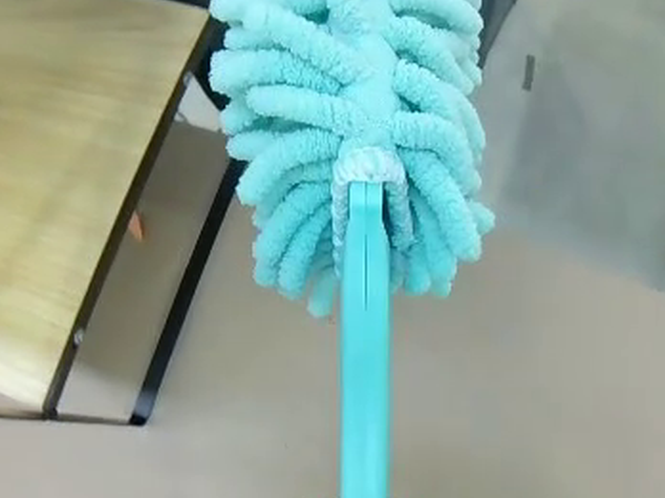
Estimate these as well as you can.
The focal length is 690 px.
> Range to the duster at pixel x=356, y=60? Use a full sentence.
The depth of the duster at pixel x=356, y=60 is 13.0 centimetres.
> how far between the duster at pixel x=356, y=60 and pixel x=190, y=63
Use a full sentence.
The straight-line distance between the duster at pixel x=356, y=60 and pixel x=190, y=63 is 20.0 centimetres.
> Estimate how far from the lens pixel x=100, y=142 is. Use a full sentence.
Relative to the camera, pixel x=100, y=142 sits at a depth of 29.6 centimetres.
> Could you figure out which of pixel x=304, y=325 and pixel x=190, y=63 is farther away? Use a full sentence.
Of the two, pixel x=304, y=325 and pixel x=190, y=63, the farther is pixel x=304, y=325.
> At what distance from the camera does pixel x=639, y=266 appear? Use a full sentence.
Looking through the camera, pixel x=639, y=266 is about 132.3 centimetres away.
